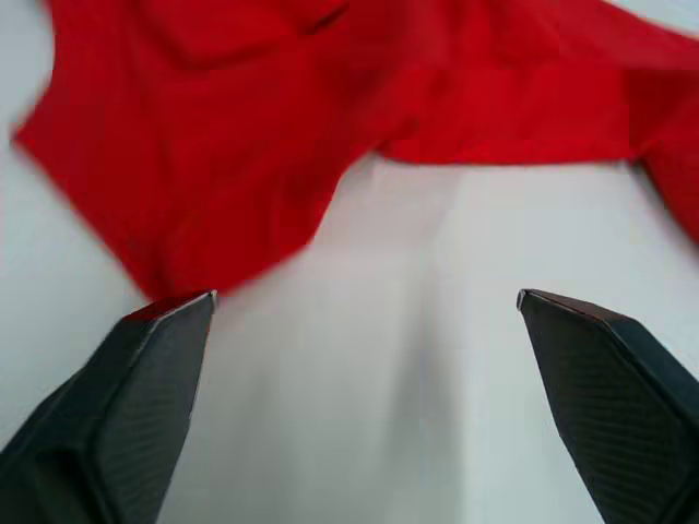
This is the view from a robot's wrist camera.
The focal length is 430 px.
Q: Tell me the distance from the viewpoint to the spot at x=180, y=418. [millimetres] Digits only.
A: 78
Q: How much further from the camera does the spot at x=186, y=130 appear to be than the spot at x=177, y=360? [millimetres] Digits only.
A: 86
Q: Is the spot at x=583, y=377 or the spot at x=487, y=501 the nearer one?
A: spot at x=583, y=377
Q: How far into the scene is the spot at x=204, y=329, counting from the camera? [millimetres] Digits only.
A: 93
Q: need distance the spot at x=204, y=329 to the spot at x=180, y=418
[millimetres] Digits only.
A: 20
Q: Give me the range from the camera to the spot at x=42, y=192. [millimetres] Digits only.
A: 142
